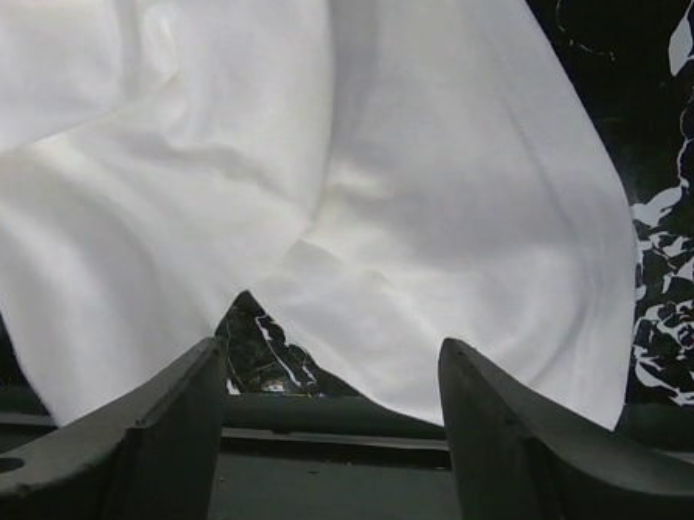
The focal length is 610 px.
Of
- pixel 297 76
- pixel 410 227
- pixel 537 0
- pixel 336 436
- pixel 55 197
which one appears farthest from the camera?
pixel 336 436

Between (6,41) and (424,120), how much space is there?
172mm

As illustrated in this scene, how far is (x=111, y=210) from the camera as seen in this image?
27.8cm

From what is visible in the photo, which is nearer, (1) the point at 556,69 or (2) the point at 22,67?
(1) the point at 556,69

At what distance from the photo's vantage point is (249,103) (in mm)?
227

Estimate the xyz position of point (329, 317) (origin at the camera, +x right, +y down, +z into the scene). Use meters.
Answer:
(-0.007, 0.025, 0.260)

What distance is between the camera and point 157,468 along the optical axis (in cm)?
9.4

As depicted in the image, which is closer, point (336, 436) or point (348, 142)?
point (348, 142)

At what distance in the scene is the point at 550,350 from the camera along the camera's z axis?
9.25 inches

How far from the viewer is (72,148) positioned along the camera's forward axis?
26.9cm

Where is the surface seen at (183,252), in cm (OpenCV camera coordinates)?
(-7.5, -0.3, 28.0)

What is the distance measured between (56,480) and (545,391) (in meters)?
0.212

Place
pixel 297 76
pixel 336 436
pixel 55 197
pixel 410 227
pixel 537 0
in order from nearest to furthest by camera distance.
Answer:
pixel 537 0 → pixel 297 76 → pixel 410 227 → pixel 55 197 → pixel 336 436

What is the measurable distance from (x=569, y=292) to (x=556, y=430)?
0.148 meters

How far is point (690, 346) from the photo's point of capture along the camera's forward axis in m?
0.233

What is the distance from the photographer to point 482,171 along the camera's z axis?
0.732ft

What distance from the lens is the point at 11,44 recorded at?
0.244 m

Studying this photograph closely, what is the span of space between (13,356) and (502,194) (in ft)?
1.063

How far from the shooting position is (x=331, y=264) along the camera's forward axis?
0.254 meters

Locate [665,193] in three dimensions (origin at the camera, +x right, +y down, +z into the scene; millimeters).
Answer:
(110, -23, 211)

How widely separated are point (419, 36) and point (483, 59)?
0.023m
